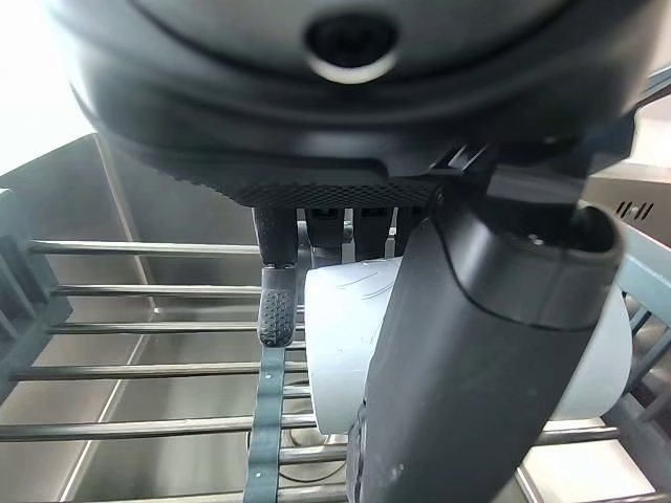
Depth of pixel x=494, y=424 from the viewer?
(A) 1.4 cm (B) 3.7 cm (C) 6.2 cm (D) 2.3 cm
C

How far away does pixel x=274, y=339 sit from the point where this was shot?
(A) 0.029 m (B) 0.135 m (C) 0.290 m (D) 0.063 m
B

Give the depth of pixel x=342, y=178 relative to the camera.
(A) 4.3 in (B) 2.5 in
B

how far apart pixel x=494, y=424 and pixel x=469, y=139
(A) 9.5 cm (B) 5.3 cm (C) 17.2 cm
B

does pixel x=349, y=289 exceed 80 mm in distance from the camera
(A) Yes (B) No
A

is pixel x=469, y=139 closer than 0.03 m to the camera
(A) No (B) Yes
A

